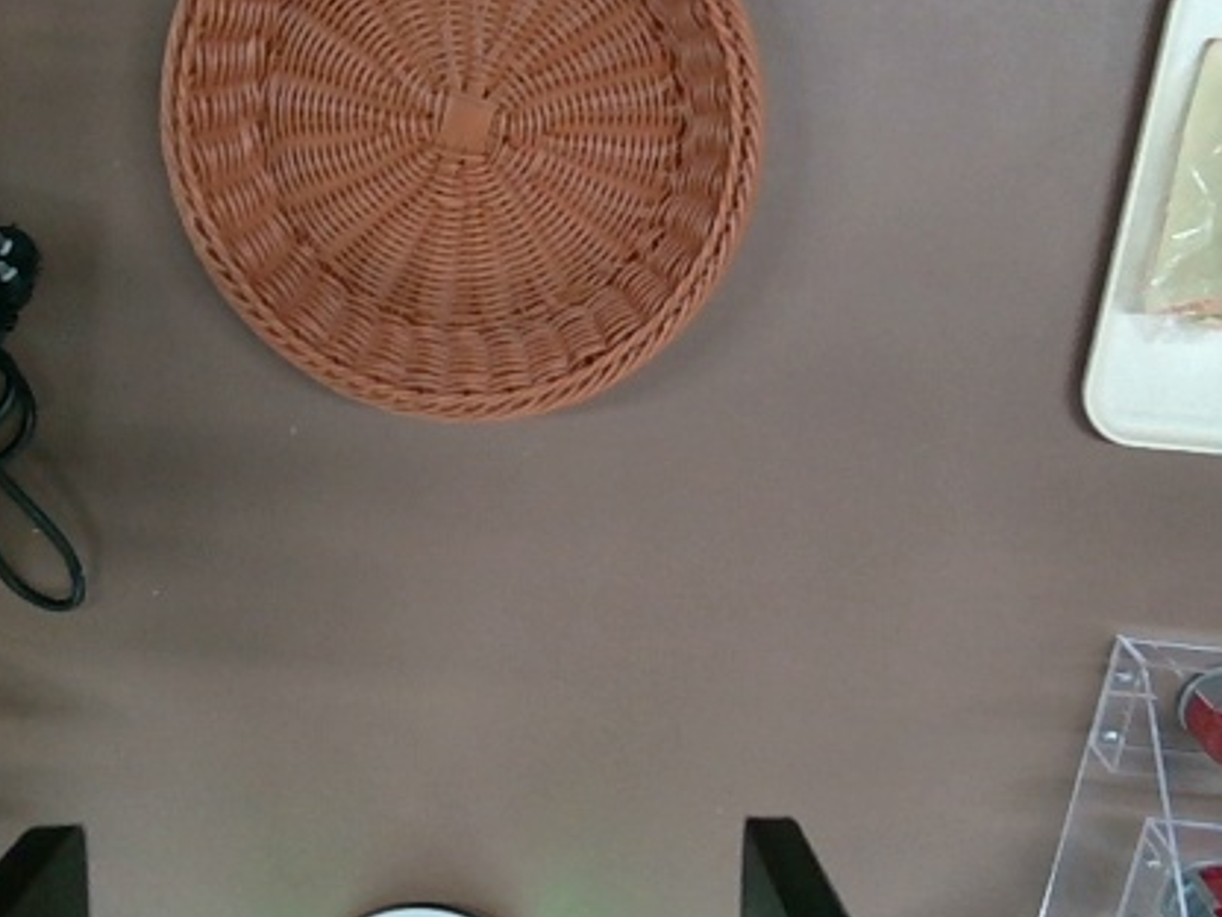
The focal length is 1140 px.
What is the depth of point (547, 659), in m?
0.70
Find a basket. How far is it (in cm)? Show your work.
Position in the image: (462, 110)
Edge pixels: (163, 111), (759, 111)
Span in pixels = 759 - 163 = 596 px
Actual span ≈ 29.0 cm
Depth = focal length · actual span / span in pixels = 1140 · 29.0 / 596 = 55.5 cm
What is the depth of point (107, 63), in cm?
60.0
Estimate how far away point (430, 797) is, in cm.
72.5
